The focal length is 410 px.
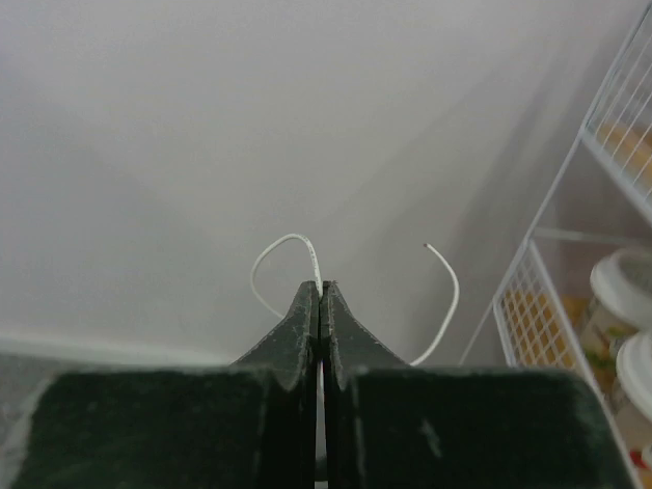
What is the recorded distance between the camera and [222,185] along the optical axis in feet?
1.27

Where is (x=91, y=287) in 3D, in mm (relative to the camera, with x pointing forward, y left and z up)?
(496, 289, -52)

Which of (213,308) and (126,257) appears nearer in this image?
(126,257)

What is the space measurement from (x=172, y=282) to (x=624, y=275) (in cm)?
43.8

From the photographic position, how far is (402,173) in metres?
0.36

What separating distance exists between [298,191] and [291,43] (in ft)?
0.43

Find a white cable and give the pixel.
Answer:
(295, 236)

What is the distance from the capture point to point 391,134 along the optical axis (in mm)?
340

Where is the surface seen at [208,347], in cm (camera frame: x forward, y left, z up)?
(55.4, 16.1, -14.1)

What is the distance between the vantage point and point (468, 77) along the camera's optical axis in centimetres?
30.5

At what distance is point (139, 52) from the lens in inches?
12.28

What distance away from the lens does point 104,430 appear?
0.03 metres

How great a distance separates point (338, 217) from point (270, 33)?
174mm

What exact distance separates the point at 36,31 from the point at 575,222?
0.46 m

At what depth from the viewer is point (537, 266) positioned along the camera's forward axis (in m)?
0.30

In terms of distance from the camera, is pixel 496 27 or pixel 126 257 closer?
pixel 496 27

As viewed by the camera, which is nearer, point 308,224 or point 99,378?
point 99,378

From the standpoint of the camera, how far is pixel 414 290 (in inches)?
17.95
